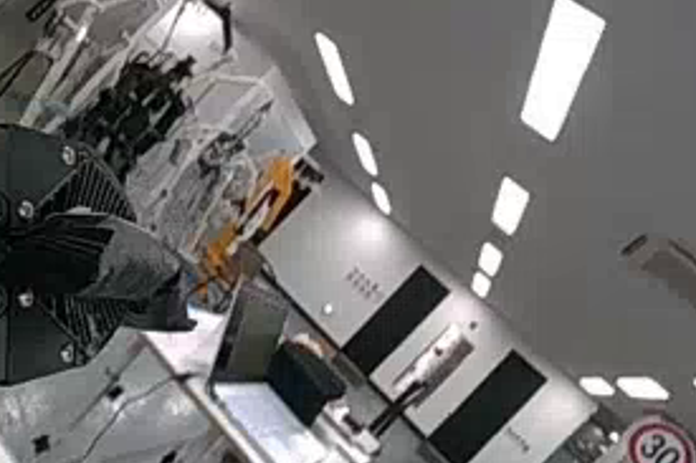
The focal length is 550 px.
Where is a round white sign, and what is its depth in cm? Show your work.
Pixel: (661, 449)
Edge pixels: (628, 452), (694, 452)
Size in the image = 694 - 628 = 66 px
Physical size: about 46.8 cm
Distance = focal length * physical size / size in the image = 550 * 46.8 / 66 = 390.0 cm
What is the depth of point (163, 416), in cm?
266.6
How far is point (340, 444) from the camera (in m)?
1.514
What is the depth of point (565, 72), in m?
2.876
